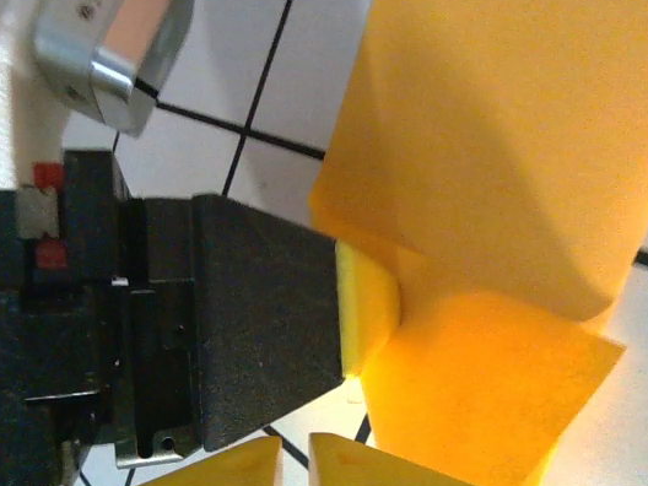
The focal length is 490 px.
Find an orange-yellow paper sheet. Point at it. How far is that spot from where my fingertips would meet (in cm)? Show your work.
Where the fingertips would meet: at (293, 460), depth: about 9.3 cm
Orange-yellow paper sheet: at (502, 150), depth: about 13.3 cm
Ahead = object depth - fingertip depth = 13.3 - 9.3 = 4.0 cm
Right of the fingertips: about 5.9 cm
Down from the fingertips: about -7.1 cm
Straight-line distance = sqrt(ahead^2 + right^2 + down^2) = sqrt(4.0^2 + 5.9^2 + (-7.1)^2) = 10.1 cm
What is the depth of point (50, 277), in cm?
8.6
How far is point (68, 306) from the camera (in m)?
0.084
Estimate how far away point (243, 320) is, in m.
0.110
